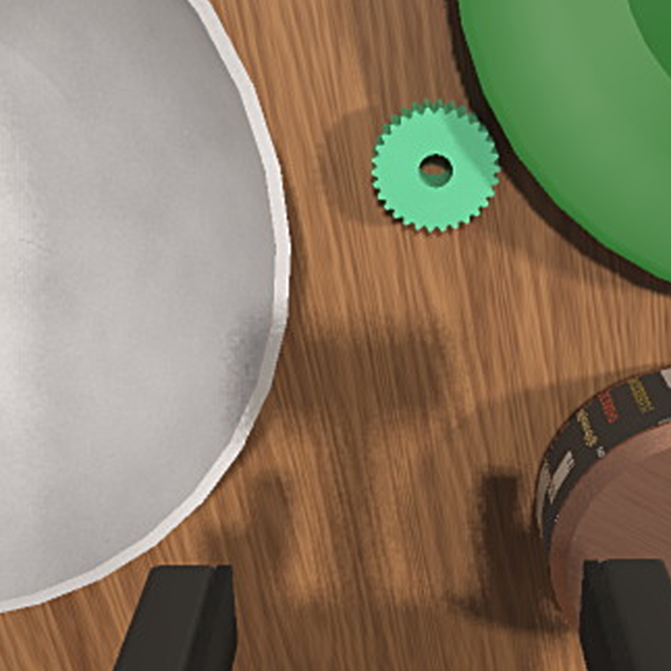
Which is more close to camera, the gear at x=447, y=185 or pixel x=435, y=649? The gear at x=447, y=185.
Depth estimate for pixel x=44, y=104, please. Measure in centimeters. The camera is 23.8 centimeters from pixel x=44, y=104.
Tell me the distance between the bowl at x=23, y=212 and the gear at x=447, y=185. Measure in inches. 4.4 inches or so.
